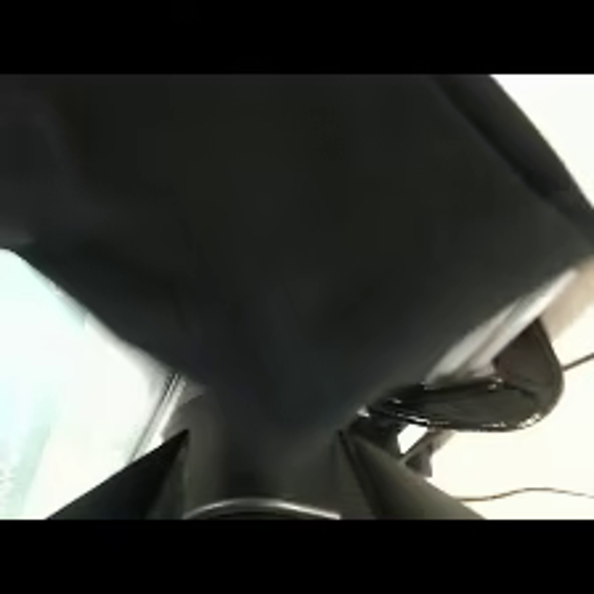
true distance point (133, 346) to point (80, 470): 14 centimetres
point (277, 200) distance from point (335, 255): 5 centimetres
distance camera to point (176, 245): 33 centimetres
point (80, 470) distance to camera: 47 centimetres
point (133, 346) camera range: 38 centimetres
